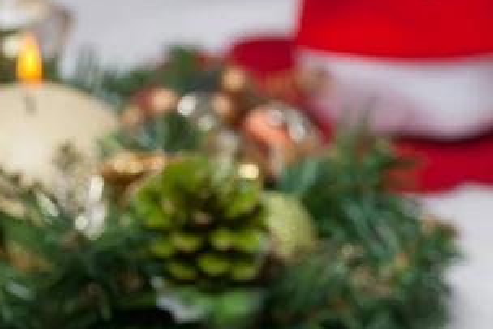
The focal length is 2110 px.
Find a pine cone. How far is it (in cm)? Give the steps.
Location: (205, 222)
Opposite edges: (159, 172), (253, 277)
Size in the image = √((253 − 159)² + (277 − 172)²) = 141 px
Real size ≈ 5.0 cm
Distance from the camera = focal length × real size ÷ size in the image = 2110 × 5.0 ÷ 141 = 74.8 cm
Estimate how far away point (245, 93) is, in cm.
100.9
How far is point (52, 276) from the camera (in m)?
0.74
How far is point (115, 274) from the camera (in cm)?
75.3
